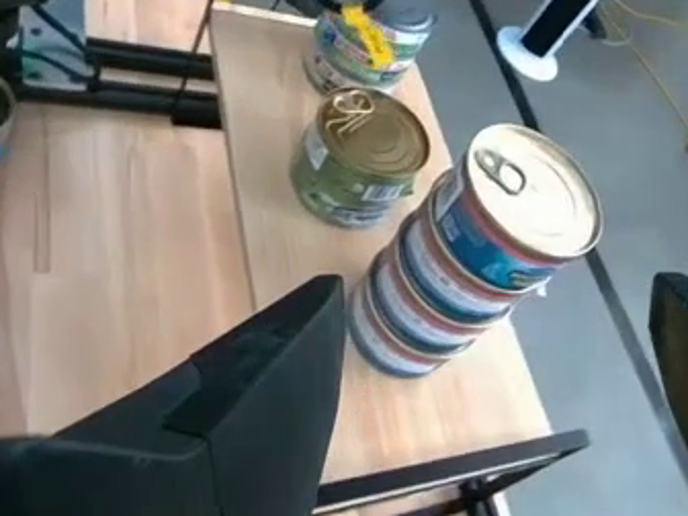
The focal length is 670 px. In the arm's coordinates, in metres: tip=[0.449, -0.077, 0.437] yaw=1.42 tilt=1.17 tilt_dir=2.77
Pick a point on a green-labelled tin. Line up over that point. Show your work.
Green-labelled tin: pixel (361, 156)
Where the gripper would land: below the image
Error right in the image ≈ 0.044 m
Error up in the image ≈ 0.263 m
Image right, in the arm's axes = (cos(yaw), sin(yaw)) = (cos(1.42), sin(1.42)) = (0.150, 0.989)
Image up, in the arm's axes = (-sin(yaw), cos(yaw)) = (-0.989, 0.150)
Move = error right × image right + error up × image up = 0.044 × (0.150, 0.989) + 0.263 × (-0.989, 0.150) = (-0.254, 0.083) m
Target = tip + move = (0.449, -0.077) + (-0.254, 0.083) = (0.195, 0.006) m
Distance to move = √((-0.254)² + 0.083²) = 0.267 m
Already lined up (within 0.02 m)? 0.267 ≥ 0.02, so no
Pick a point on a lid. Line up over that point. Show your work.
Lid: pixel (535, 189)
Where the gripper would land: below the image
Error right in the image ≈ 0.113 m
Error up in the image ≈ 0.183 m
Image right, in the arm's axes = (cos(yaw), sin(yaw)) = (cos(1.42), sin(1.42)) = (0.150, 0.989)
Image up, in the arm's axes = (-sin(yaw), cos(yaw)) = (-0.989, 0.150)
Move = error right × image right + error up × image up = 0.113 × (0.150, 0.989) + 0.183 × (-0.989, 0.150) = (-0.164, 0.139) m
Target = tip + move = (0.449, -0.077) + (-0.164, 0.139) = (0.285, 0.062) m
Distance to move = √((-0.164)² + 0.139²) = 0.215 m
Already lined up (within 0.02 m)? 0.215 ≥ 0.02, so no
